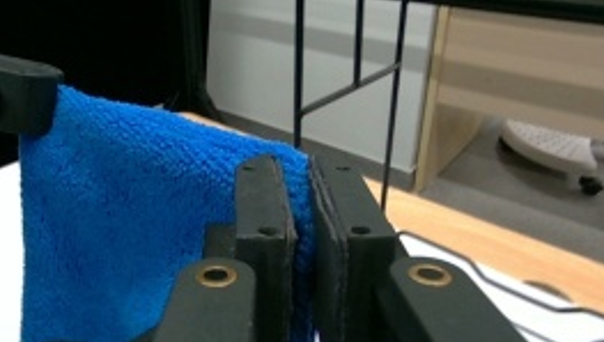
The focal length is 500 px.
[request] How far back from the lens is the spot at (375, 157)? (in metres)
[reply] around 1.71 m
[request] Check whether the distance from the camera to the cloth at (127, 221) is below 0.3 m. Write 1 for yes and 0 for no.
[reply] 1
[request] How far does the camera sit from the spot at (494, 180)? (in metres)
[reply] around 1.77 m
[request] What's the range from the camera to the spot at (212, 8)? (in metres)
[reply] around 1.86 m
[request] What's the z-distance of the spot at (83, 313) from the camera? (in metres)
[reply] around 0.16 m
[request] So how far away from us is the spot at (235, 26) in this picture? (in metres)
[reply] around 1.84 m
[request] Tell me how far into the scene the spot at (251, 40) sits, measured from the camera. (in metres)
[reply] around 1.82 m
